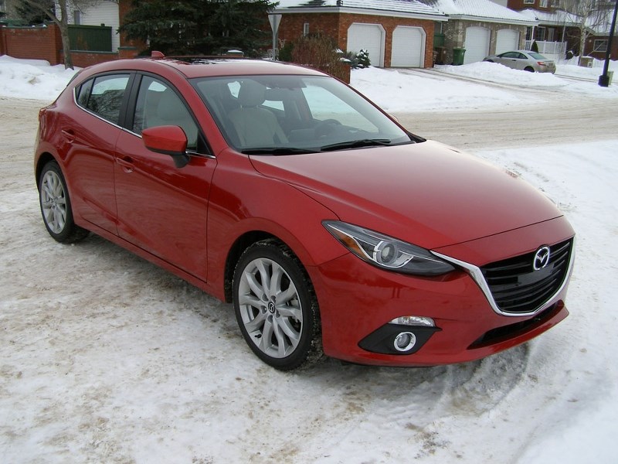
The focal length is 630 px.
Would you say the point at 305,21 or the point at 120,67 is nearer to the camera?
the point at 120,67

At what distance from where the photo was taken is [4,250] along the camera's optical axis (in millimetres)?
5555

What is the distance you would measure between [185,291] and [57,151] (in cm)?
183

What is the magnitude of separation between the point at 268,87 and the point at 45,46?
3002cm

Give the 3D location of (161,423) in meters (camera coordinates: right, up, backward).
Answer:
(-0.73, -0.95, -3.14)

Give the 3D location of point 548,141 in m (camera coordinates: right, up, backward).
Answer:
(4.75, 1.78, -12.56)

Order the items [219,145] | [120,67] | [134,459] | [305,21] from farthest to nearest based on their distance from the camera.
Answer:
[305,21] > [120,67] > [219,145] > [134,459]

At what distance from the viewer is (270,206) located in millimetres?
3498

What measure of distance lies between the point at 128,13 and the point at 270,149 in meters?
20.3

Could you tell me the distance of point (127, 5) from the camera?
2980 cm

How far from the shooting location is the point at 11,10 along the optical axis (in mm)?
38906

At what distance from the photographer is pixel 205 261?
401cm

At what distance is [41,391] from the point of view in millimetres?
3377

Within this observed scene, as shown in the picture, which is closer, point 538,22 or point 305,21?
point 305,21

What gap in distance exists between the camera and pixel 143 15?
21.8 meters

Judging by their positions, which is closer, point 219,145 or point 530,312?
point 530,312

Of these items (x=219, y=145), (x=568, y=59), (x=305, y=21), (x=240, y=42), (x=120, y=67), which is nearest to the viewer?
(x=219, y=145)

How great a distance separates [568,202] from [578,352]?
3.92m

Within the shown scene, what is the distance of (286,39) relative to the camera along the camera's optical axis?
114 feet

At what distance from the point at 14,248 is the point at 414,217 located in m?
3.93

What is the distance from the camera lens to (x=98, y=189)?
4.98 m

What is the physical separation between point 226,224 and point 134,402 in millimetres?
1122

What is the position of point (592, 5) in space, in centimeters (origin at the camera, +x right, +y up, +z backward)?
(2321, 1859, -5200)
